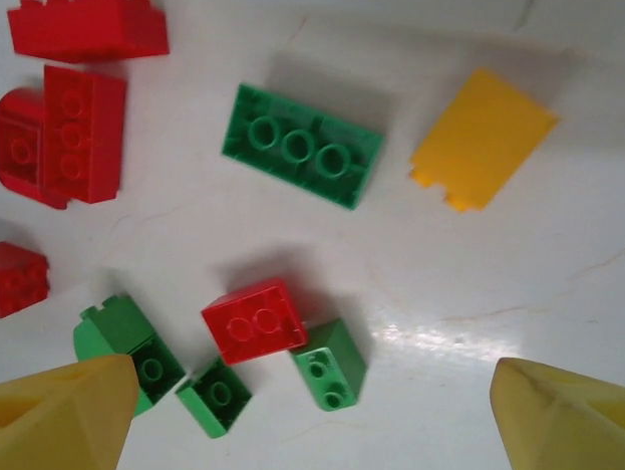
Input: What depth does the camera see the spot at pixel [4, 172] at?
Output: Roughly 213 millimeters.
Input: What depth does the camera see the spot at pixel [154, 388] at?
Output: Roughly 221 millimeters.
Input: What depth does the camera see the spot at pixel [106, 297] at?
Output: Roughly 245 millimeters.
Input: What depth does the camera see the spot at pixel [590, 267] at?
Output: Roughly 162 millimeters.
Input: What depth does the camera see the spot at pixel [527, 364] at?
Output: Roughly 86 millimeters.
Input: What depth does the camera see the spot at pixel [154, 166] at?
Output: Roughly 211 millimeters.
